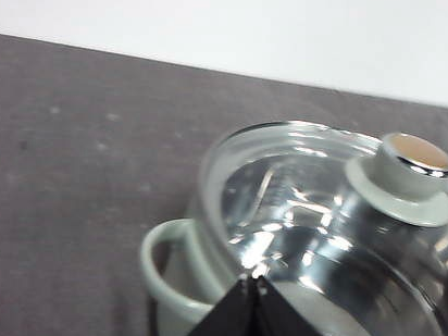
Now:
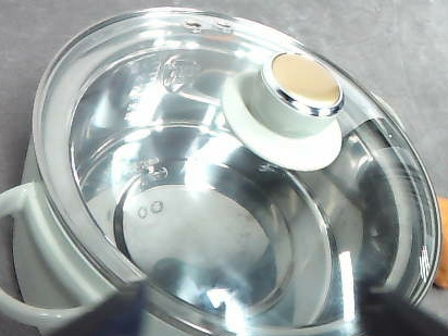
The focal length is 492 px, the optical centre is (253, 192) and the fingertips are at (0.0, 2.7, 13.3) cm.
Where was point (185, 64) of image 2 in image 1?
[314, 169]
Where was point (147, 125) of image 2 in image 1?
[279, 219]
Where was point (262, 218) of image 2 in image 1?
[367, 319]
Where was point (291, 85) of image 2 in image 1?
[408, 153]
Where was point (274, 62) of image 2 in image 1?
[393, 138]
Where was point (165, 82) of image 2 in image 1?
[297, 182]
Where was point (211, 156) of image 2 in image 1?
[327, 254]
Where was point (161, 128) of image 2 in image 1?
[289, 225]
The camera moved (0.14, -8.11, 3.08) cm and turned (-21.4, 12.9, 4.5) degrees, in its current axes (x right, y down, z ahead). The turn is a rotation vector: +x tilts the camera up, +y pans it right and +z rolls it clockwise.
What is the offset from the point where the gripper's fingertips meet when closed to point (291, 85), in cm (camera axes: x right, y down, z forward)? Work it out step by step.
Same point in image 1: (408, 153)
Lens distortion: small
Corrected for the turn = (408, 153) rotated by (21.4, -12.9, -4.5) degrees = (290, -50)
Parallax in y = -50 − 85 = -135 px
Pixels from centre = -50 − 192 = -242 px
Depth = (focal length × move down − pixels from centre × move ahead) ÷ parallax = (492 × (-8.11) − (-242) × 3.08) ÷ (-135) = (-3990.12 − (-745.36)) ÷ (-135) = -3244.76 ÷ (-135) = 24.0 cm
Right of the camera = (x − centre x) × depth ÷ focal length = (291 − 253) × 24.0 ÷ 492 = 1.9 cm
Down from the camera = (y − centre y) × depth ÷ focal length = (85 − 192) × 24.0 ÷ 492 = -5.2 cm
Offset = (right, down, depth) − fingertips = (1.9, -5.2, 24.0) − (0.0, 2.7, 13.3) = (1.9, -7.9, 10.7) cm
Between the fingers? no
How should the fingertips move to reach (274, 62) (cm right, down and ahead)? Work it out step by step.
Same point in image 1: (393, 138)
Lens distortion: small
Corrected for the turn = (393, 138) rotated by (21.4, -12.9, -4.5) degrees = (275, -68)
Parallax in y = -68 − 62 = -130 px
Pixels from centre = -68 − 192 = -260 px
Depth = (focal length × move down − pixels from centre × move ahead) ÷ parallax = (492 × (-8.11) − (-260) × 3.08) ÷ (-130) = (-3990.12 − (-800.8)) ÷ (-130) = -3189.32 ÷ (-130) = 24.5 cm
Right of the camera = (x − centre x) × depth ÷ focal length = (274 − 253) × 24.5 ÷ 492 = 1.0 cm
Down from the camera = (y − centre y) × depth ÷ focal length = (62 − 192) × 24.5 ÷ 492 = -6.5 cm
Offset = (right, down, depth) − fingertips = (1.0, -6.5, 24.5) − (0.0, 2.7, 13.3) = (1.0, -9.2, 11.2) cm
Between the fingers? no
